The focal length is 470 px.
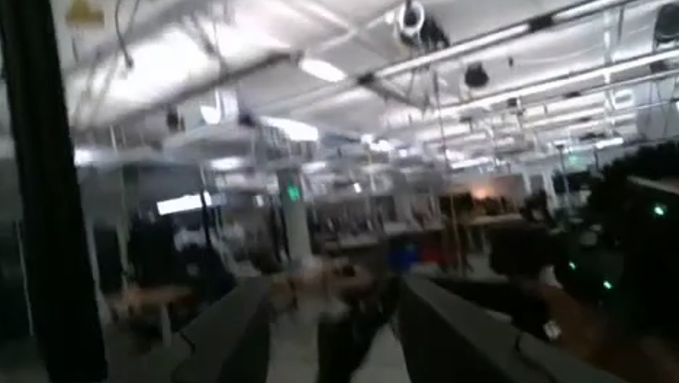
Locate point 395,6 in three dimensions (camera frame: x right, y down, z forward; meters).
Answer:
(0.414, -1.409, 3.719)

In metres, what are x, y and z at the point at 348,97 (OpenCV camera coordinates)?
(0.080, -0.939, 4.834)

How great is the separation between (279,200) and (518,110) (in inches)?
99.36

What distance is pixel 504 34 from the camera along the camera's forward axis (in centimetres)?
423.9

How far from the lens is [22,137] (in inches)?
13.25

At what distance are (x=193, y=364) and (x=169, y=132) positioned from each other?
463.5 cm

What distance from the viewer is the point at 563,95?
4.870m

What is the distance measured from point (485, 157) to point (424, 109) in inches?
30.38

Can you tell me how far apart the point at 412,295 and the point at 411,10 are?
3.920 meters

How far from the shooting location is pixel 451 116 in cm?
490.5

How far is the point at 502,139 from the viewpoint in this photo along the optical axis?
4875 millimetres

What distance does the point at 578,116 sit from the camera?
4832 millimetres

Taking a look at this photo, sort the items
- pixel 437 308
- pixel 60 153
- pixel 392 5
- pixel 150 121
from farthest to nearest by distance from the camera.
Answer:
pixel 150 121
pixel 392 5
pixel 60 153
pixel 437 308

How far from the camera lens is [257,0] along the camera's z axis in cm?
330.4

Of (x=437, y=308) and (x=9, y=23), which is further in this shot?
(x=9, y=23)

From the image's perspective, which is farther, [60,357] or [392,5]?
[392,5]

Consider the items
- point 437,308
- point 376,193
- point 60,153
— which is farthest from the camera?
point 376,193

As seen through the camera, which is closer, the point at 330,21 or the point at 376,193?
the point at 330,21

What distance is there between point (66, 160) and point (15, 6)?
12.5cm

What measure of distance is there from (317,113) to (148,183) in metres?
1.795

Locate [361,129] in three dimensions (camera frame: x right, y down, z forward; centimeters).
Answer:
(21.3, -62.2, 487.3)

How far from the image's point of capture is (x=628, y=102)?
4.825 metres

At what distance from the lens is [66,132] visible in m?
0.360
